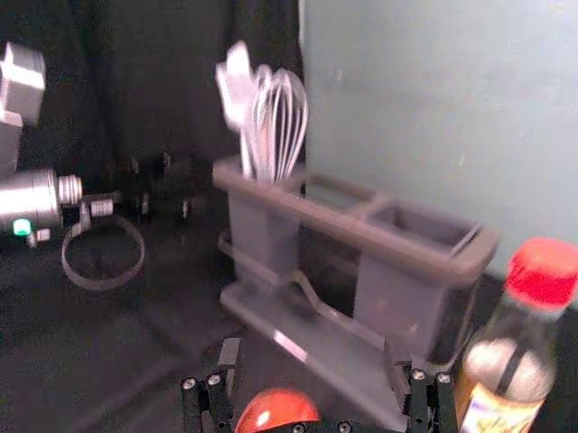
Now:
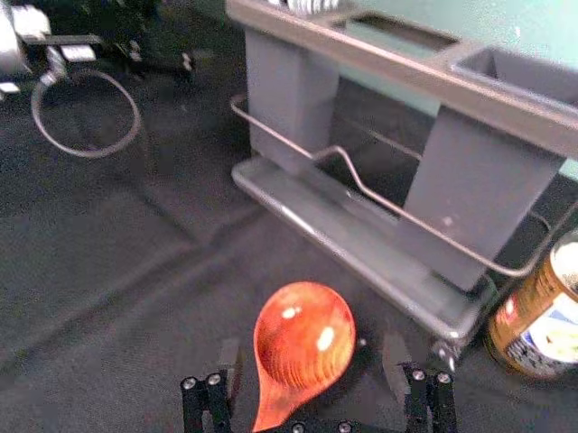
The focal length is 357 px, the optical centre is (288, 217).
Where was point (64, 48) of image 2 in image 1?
[93, 203]
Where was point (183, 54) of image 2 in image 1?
[183, 202]
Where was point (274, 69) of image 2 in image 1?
[249, 217]
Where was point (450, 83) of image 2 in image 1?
[358, 232]
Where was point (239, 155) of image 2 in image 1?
[226, 279]
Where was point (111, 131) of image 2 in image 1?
[121, 262]
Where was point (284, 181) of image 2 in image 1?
[265, 299]
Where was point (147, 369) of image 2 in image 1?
out of view
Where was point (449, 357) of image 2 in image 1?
out of view
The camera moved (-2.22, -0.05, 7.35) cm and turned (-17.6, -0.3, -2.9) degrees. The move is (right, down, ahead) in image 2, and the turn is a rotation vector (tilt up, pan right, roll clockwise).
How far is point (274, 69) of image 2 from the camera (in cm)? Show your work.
Same point in image 1: (249, 217)
Lens distortion: small
With the camera's turn undone = (249, 217) rotated by (17.6, 0.3, 2.9) degrees = (252, 102)
Disparity in y = 102 - 69 = 33 px
Pixels from centre = 102 - 217 = -115 px
Depth = (focal length * move down - pixels from centre * move ahead) / disparity = (357 * (-0.05) - (-115) * 7.35) / 33 = (-17.85 - (-845.25)) / 33 = 827.4 / 33 = 25.1 cm
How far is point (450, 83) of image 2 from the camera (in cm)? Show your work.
Same point in image 1: (358, 232)
Lens distortion: small
With the camera's turn undone = (358, 232) rotated by (17.6, 0.3, 2.9) degrees = (364, 124)
Disparity in x = 364 - 450 = -86 px
Pixels from centre = 364 - 288 = 76 px
Depth = (focal length * move right - pixels from centre * move ahead) / disparity = (357 * (-2.22) - 76 * 7.35) / (-86) = (-792.54 - 558.6) / (-86) = -1351.14 / (-86) = 15.7 cm
